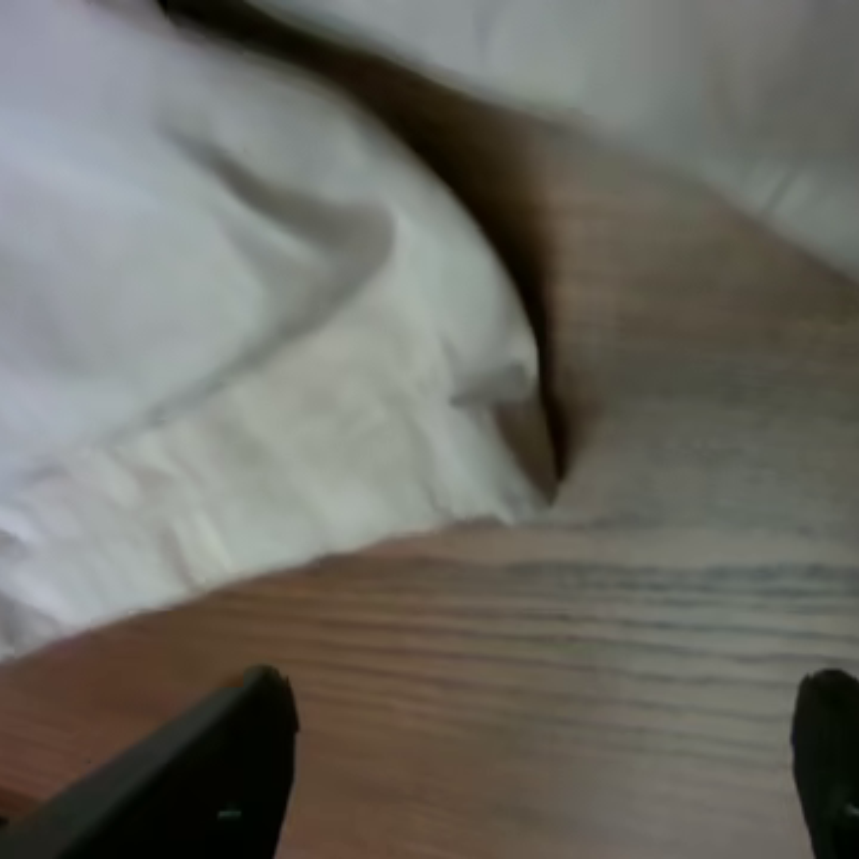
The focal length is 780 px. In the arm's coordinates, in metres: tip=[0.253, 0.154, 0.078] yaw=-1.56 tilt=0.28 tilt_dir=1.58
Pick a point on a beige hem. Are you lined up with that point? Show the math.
Beige hem: pixel (239, 478)
Spot straight below the gripper: (656, 417)
Error right in the picture ≈ -0.112 m
Error up in the picture ≈ -0.031 m
Picture right, in the arm's axes = (cos(yaw), sin(yaw)) = (cos(-1.56), sin(-1.56)) = (0.011, -1.000)
Picture up, in the arm's axes = (-sin(yaw), cos(yaw)) = (1.000, 0.011)
Move = error right × picture right + error up × picture up = -0.112 × (0.011, -1.000) + (-0.031) × (1.000, 0.011) = (-0.032, 0.112) m
New position = tip + move = (0.253, 0.154) + (-0.032, 0.112) = (0.221, 0.266) m
Distance to move = √((-0.032)² + 0.112²) = 0.116 m
Lined up (within 0.02 m)? 0.116 ≥ 0.02, so no
